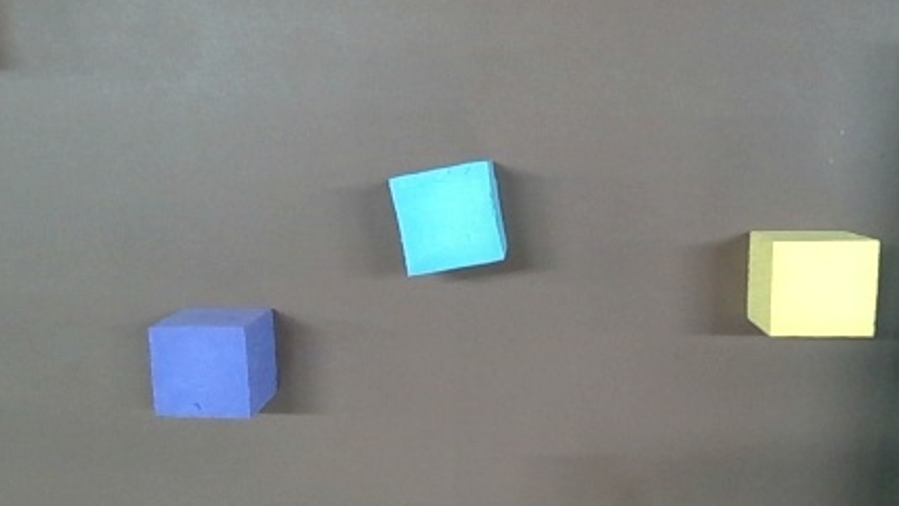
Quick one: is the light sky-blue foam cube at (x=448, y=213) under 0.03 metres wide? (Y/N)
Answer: N
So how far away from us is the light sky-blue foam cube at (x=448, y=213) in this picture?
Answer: 0.492 metres
